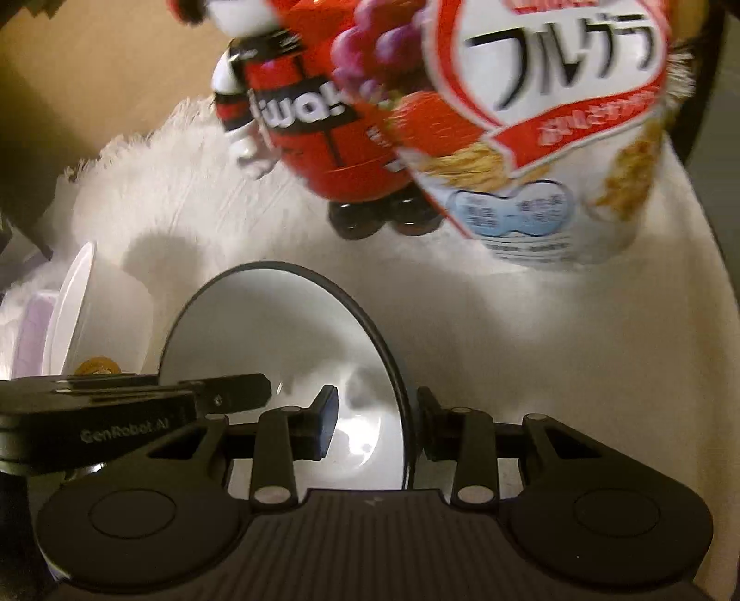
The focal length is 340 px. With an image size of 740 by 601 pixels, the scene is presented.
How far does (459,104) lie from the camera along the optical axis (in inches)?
4.36

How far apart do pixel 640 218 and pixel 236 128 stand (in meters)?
0.254

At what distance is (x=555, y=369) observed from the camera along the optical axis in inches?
6.61

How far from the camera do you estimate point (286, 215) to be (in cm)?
26.8

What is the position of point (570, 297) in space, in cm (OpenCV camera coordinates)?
(11.2, -0.9, 17.9)

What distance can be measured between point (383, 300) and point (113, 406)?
0.166 meters

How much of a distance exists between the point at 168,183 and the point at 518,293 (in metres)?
0.312

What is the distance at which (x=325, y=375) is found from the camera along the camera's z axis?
0.161m

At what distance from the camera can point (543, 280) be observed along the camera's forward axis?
0.620 ft

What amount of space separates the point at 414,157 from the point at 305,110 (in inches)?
2.14

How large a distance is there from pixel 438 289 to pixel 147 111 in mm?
338

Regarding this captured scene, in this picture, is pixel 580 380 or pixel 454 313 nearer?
pixel 580 380

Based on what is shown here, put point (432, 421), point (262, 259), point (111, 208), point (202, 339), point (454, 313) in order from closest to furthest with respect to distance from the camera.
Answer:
point (432, 421) < point (202, 339) < point (454, 313) < point (262, 259) < point (111, 208)

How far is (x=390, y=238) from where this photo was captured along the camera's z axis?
0.237 metres

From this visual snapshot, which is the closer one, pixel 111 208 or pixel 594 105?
pixel 594 105

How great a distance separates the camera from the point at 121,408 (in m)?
0.083

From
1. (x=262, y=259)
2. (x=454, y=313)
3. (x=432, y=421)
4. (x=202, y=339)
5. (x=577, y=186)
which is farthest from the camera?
(x=262, y=259)

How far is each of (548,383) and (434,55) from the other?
0.163 metres

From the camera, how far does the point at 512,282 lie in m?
0.196

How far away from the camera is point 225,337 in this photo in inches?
6.17

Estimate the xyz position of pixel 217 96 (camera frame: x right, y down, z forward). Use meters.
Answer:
(-0.090, -0.122, 0.153)

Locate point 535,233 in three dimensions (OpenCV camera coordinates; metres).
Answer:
(0.079, -0.039, 0.155)

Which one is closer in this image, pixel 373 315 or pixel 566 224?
pixel 566 224
